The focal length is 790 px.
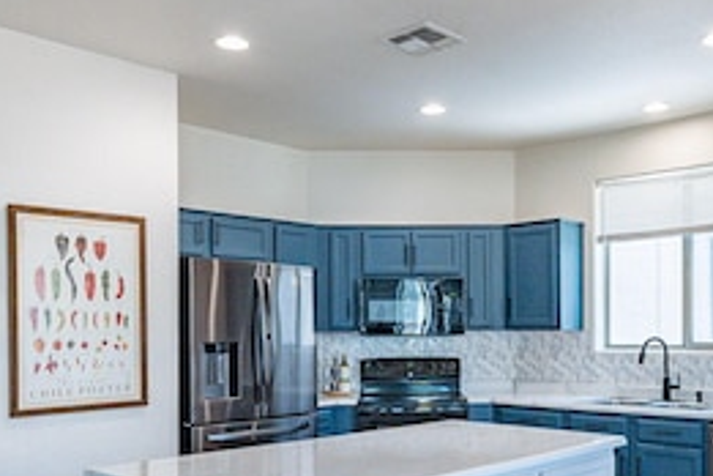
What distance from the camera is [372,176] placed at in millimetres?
6319

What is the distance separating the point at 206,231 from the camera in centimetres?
520

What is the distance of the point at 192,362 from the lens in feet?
14.5

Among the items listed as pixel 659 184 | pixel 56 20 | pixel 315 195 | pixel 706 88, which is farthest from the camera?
pixel 315 195

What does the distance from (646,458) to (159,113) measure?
3355mm

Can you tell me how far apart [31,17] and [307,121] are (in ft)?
6.65

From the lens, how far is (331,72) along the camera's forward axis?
4457mm

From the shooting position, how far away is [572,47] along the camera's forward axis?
400 centimetres

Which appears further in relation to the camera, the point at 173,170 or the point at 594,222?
the point at 594,222

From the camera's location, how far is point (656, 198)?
5401mm

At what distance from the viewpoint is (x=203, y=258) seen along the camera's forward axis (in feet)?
15.7

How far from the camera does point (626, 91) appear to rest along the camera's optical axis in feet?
15.3

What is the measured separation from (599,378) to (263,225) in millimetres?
2622

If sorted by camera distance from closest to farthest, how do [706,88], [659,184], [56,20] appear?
[56,20] < [706,88] < [659,184]

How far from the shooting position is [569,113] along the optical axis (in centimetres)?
515

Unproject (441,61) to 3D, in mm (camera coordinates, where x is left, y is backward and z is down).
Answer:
(-452, -4250, -882)

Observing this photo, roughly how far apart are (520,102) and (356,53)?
1269 mm

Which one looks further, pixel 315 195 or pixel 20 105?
pixel 315 195

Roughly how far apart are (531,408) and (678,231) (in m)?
1.55

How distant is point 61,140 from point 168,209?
613mm

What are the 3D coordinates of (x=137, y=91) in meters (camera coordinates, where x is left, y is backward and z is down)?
(1.11, -4.39, -0.72)

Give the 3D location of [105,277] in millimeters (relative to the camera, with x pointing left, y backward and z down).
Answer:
(1237, -4092, 220)

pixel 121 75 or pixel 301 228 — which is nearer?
pixel 121 75
